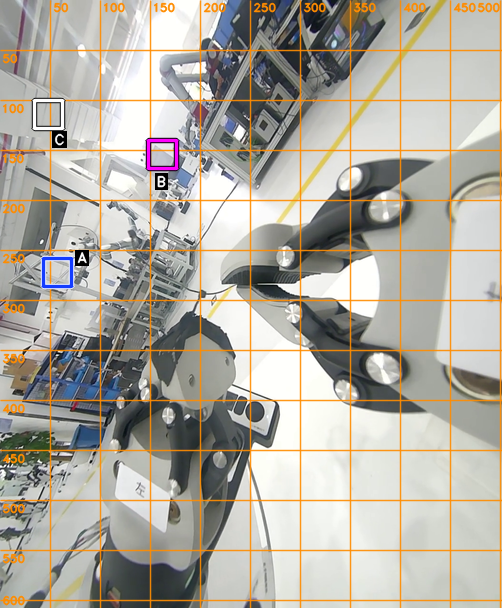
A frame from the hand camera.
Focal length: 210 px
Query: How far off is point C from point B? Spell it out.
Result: two hundred forty centimetres
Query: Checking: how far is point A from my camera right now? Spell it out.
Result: four hundred eleven centimetres
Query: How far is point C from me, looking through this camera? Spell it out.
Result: three hundred ninety-two centimetres
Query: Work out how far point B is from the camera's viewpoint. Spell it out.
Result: five hundred seventy-seven centimetres
